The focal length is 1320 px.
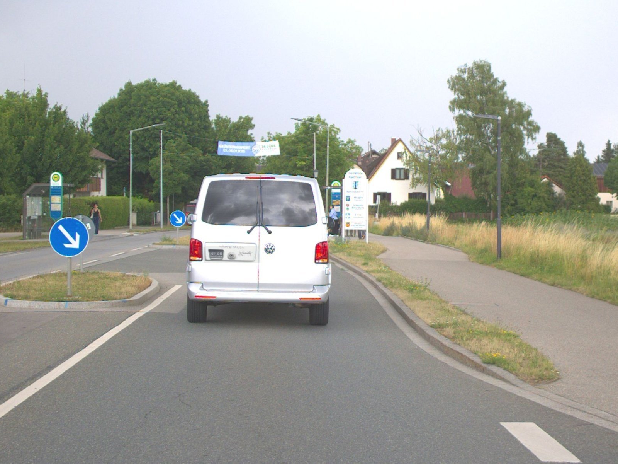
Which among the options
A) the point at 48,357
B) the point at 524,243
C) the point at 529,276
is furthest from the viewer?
the point at 524,243

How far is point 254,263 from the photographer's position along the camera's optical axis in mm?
16341

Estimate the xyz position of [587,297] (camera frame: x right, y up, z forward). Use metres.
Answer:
(4.98, -1.17, 23.68)

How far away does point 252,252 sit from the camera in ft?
53.8

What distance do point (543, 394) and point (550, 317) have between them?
7564 mm

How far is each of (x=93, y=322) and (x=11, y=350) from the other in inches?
128

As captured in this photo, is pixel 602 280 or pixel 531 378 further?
pixel 602 280

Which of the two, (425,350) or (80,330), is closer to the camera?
(425,350)

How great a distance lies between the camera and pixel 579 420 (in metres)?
9.82

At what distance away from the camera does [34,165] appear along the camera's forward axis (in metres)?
63.8

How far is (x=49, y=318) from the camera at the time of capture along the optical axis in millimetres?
17443

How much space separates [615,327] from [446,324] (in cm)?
265

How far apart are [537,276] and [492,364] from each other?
18.3 meters

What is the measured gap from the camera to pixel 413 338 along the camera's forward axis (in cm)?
1604

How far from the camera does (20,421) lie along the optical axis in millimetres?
9410

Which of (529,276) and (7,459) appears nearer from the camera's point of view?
(7,459)

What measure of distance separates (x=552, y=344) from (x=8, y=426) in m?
7.48

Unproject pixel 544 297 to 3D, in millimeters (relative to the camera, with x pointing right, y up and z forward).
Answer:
(4162, -1145, 23450)

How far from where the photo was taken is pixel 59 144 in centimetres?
6345

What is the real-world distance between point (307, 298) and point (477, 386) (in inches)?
191

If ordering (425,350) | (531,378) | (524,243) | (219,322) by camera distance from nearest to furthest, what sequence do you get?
(531,378) → (425,350) → (219,322) → (524,243)

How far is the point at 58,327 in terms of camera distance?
16.2 meters

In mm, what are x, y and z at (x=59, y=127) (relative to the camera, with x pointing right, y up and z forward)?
(-12154, 5040, 64476)
